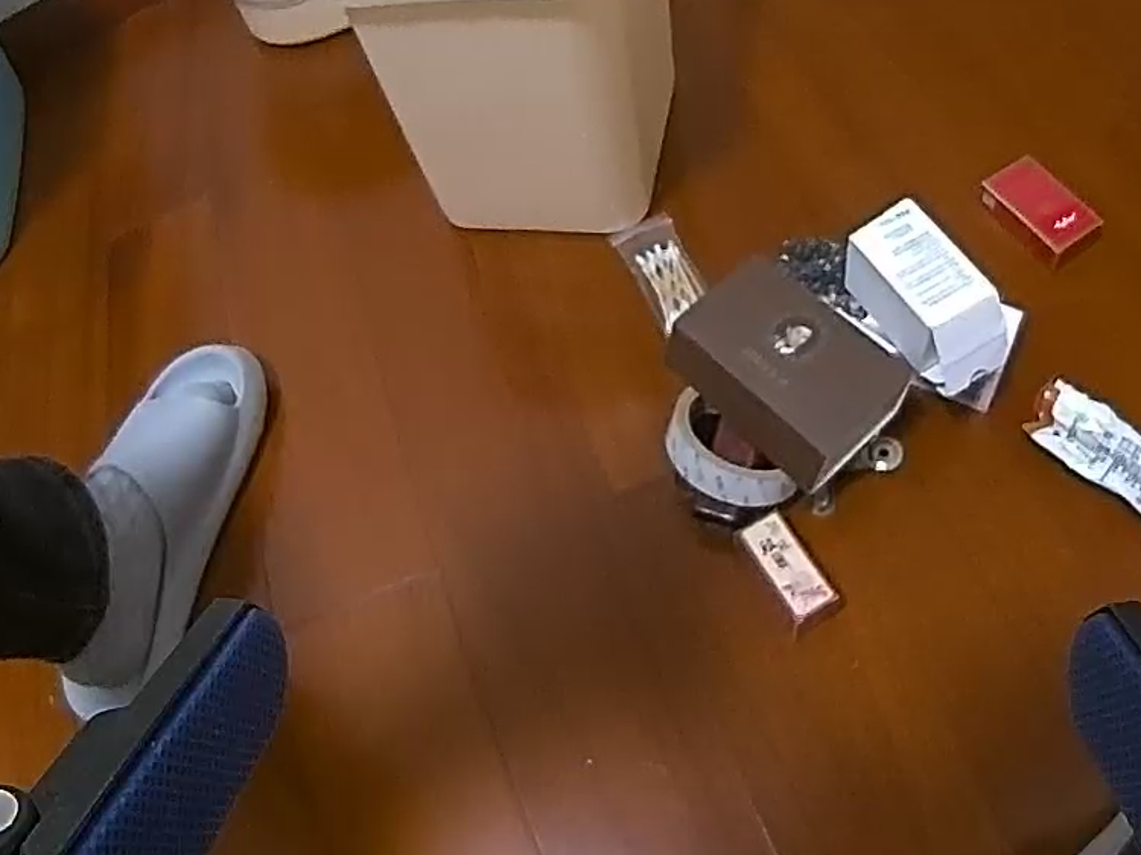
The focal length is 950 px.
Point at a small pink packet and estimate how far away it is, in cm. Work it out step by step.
Pixel: (788, 574)
Opposite edges: (754, 520), (821, 615)
Span in the image = √((821 - 754)² + (615 - 520)²) = 116 px
Real span ≈ 7.0 cm
Distance from the camera = focal length × real span / span in the image = 950 × 7.0 / 116 = 57.3 cm
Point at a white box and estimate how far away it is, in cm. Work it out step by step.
Pixel: (925, 277)
Opposite edges: (861, 225), (996, 375)
Span in the image = √((996 - 861)² + (375 - 225)²) = 202 px
Real span ≈ 12.5 cm
Distance from the camera = focal length × real span / span in the image = 950 × 12.5 / 202 = 58.8 cm
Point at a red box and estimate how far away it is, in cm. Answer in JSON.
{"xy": [1042, 212], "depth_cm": 69.1}
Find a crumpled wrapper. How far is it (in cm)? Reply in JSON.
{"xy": [1123, 467], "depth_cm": 54.4}
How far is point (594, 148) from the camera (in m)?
0.648
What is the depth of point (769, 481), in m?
0.555
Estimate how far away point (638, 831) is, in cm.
49.1
